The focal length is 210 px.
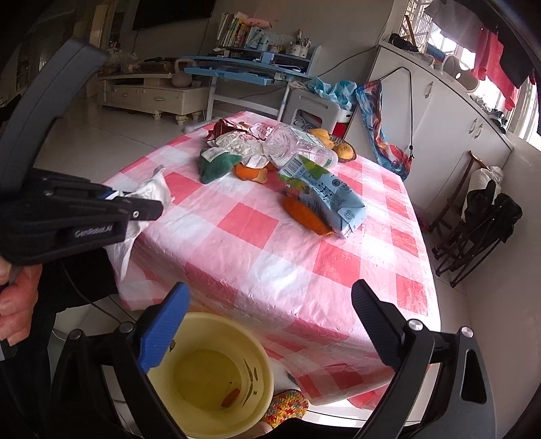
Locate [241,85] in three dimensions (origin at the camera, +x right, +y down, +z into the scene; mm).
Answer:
(-225, -1113, 1352)

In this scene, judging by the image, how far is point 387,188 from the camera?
1.336ft

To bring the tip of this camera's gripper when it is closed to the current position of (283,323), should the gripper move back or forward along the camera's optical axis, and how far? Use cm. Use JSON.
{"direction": "forward", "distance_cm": 4.0}

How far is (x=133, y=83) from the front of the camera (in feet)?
4.229

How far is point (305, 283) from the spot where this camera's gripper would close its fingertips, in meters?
0.071

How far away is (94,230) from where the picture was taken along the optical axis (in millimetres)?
75

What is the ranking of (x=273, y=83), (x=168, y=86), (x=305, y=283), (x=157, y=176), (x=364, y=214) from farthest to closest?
1. (x=168, y=86)
2. (x=273, y=83)
3. (x=364, y=214)
4. (x=305, y=283)
5. (x=157, y=176)

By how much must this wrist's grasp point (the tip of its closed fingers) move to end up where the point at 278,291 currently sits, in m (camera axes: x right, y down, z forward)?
(0.006, 0.021, 0.049)

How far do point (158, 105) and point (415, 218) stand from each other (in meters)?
1.826

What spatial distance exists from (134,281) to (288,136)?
1.115ft

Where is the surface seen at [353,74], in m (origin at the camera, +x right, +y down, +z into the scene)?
(0.569, -1.038, 1.050)

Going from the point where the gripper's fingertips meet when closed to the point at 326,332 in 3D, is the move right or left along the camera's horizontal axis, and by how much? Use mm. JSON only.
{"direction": "right", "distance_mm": 49}

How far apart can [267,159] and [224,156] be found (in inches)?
2.55

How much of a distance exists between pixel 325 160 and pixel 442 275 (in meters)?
1.180

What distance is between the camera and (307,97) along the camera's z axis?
1.069 m

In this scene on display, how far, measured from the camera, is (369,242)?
25.9cm

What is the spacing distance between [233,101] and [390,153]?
3.791ft

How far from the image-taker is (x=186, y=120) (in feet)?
4.809

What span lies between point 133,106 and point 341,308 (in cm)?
216.0

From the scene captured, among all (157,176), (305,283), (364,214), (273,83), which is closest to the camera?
(157,176)

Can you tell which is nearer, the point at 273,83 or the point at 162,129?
the point at 273,83

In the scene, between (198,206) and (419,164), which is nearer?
(198,206)

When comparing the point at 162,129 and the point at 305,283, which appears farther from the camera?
the point at 162,129

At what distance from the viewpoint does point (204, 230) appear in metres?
0.208

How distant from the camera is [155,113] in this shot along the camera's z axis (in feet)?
4.466

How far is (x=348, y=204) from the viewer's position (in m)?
0.217

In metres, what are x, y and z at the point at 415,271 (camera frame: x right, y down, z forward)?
(0.205, 0.064, 0.236)
